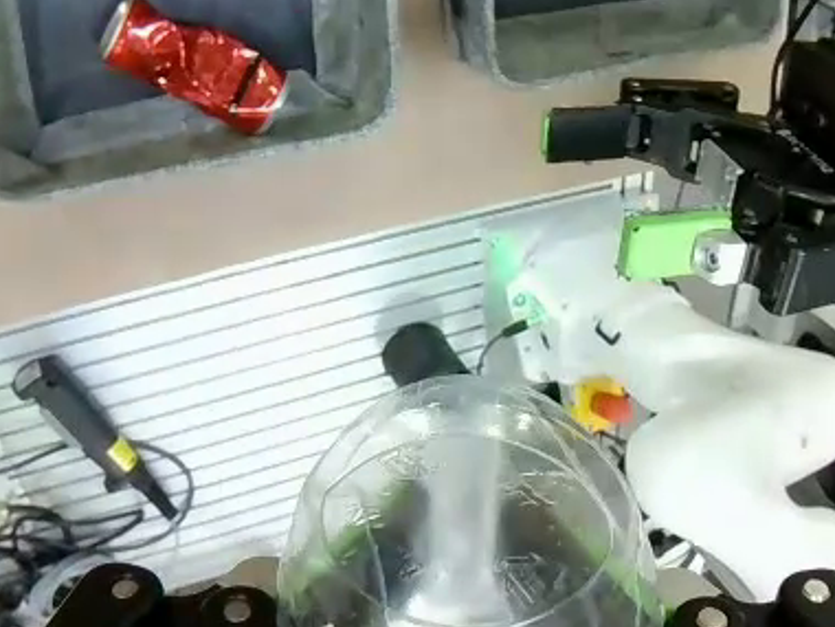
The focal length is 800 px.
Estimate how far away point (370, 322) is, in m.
0.827
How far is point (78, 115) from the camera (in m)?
0.516
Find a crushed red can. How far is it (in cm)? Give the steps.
Position in the image: (209, 69)
Endpoints: (177, 97), (212, 28)
Size in the image = sqrt((212 - 177)**2 + (97 - 28)**2) = 77 px
True size ~ 5.0 cm
Depth = focal length * true size / size in the image = 800 * 5.0 / 77 = 51.9 cm
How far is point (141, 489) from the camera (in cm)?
75.4
